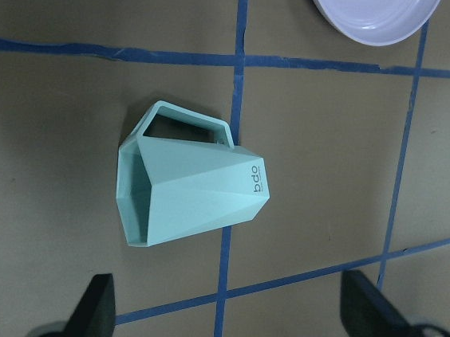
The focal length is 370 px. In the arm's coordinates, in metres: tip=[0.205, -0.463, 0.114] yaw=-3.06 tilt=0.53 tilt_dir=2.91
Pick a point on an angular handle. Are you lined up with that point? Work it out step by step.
Angular handle: pixel (161, 107)
Going straight down, the gripper lands at: (124, 182)
Offset right in the picture ≈ 0.027 m
Offset up in the picture ≈ 0.056 m
Picture right, in the arm's axes = (cos(yaw), sin(yaw)) = (cos(-3.06), sin(-3.06)) = (-0.997, -0.082)
Picture up, in the arm's axes = (-sin(yaw), cos(yaw)) = (0.082, -0.997)
Move = offset right × picture right + offset up × picture up = 0.027 × (-0.997, -0.082) + 0.056 × (0.082, -0.997) = (-0.022, -0.058) m
New position = tip + move = (0.205, -0.463) + (-0.022, -0.058) = (0.183, -0.521) m
Distance to move = √((-0.022)² + (-0.058)²) = 0.062 m
Lined up (within 0.02 m)? 0.062 ≥ 0.02, so no
